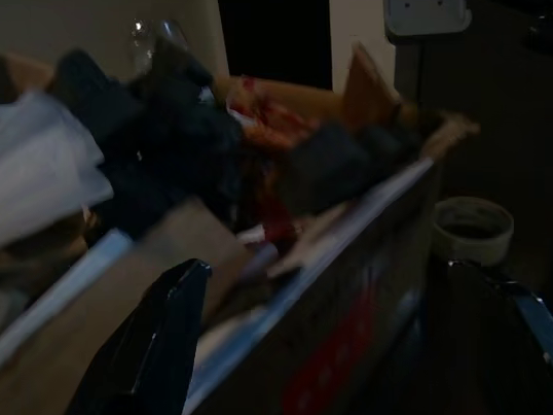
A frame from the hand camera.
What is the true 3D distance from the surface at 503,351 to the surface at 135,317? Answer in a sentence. The Euclidean distance from the surface at 503,351 to the surface at 135,317 measures 7.2 cm.
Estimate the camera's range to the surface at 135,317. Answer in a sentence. Seen from the camera, the surface at 135,317 lies at a depth of 7.9 cm.
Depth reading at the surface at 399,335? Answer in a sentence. Seen from the camera, the surface at 399,335 lies at a depth of 34.5 cm.
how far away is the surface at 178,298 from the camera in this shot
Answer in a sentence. The estimated depth of the surface at 178,298 from the camera is 8.7 cm.
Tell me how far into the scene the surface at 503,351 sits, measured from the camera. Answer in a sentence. Along the camera's viewing axis, the surface at 503,351 is 8.0 cm out.
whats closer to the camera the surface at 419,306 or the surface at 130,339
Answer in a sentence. Between the surface at 130,339 and the surface at 419,306, the nearer to the camera turns out to be the surface at 130,339.
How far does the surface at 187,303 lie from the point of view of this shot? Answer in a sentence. Looking through the camera, the surface at 187,303 is about 9.2 cm away.
